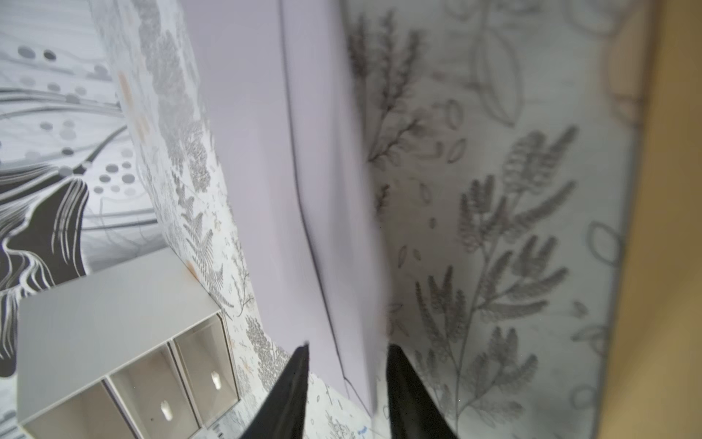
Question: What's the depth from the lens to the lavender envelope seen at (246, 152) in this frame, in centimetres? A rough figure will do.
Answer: about 14 centimetres

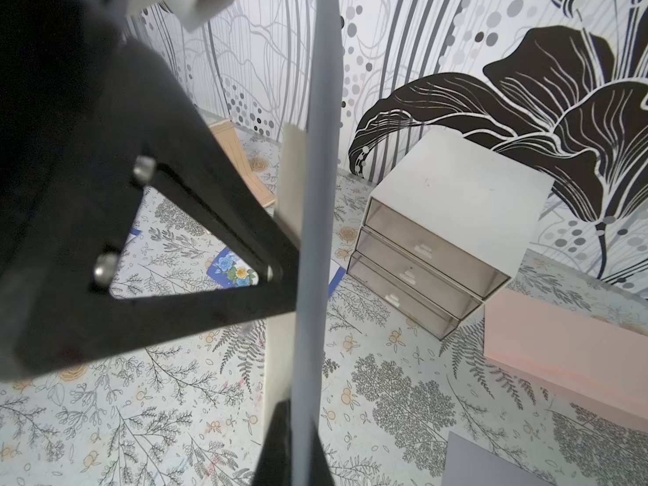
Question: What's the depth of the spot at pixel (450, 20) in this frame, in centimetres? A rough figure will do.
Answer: about 39 centimetres

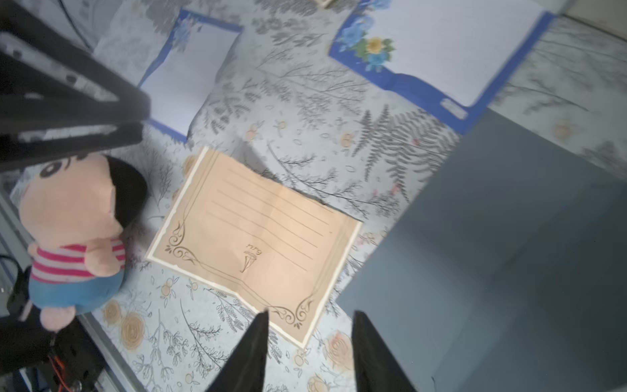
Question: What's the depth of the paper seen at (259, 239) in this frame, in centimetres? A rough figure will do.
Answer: about 25 centimetres

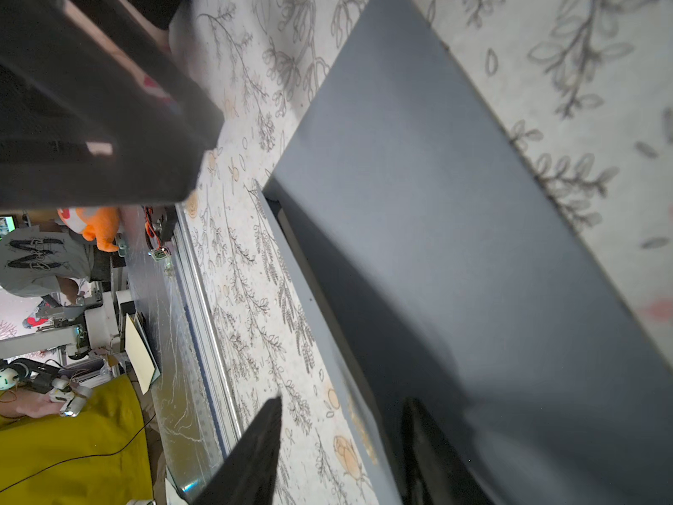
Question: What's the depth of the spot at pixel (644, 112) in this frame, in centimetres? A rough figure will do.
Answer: about 5 centimetres

